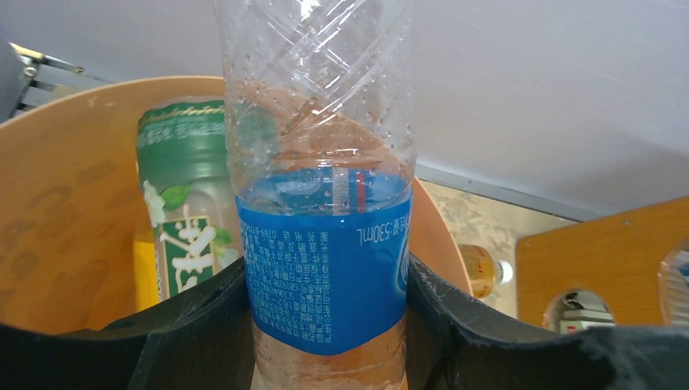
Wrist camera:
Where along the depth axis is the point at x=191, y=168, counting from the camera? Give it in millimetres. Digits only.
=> 143
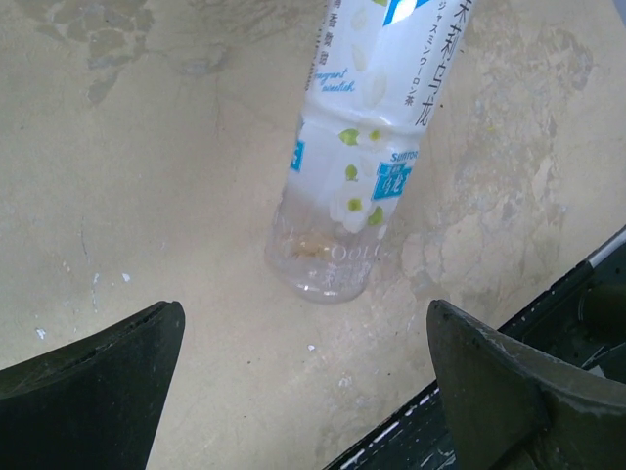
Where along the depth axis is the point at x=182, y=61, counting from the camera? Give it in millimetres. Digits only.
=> 360
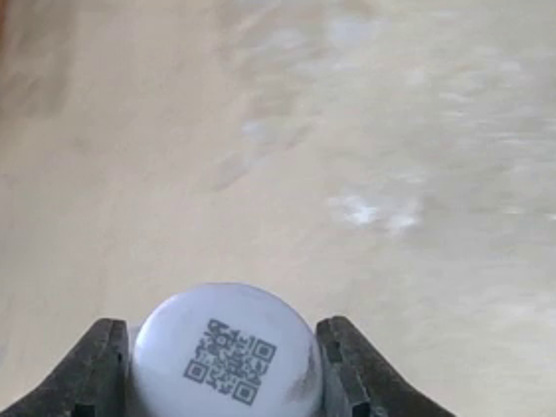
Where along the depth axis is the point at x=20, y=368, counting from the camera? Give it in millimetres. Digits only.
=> 527
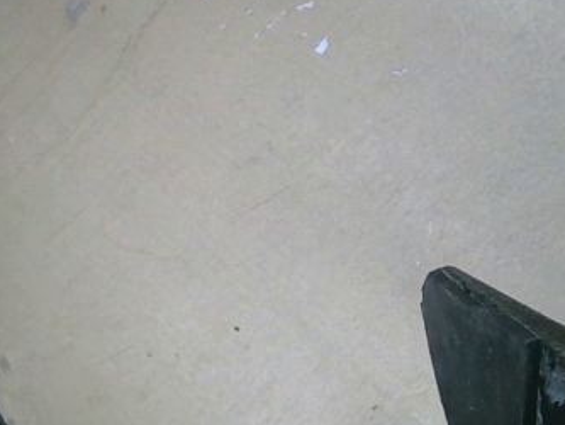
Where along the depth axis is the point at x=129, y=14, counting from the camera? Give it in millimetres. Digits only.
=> 363
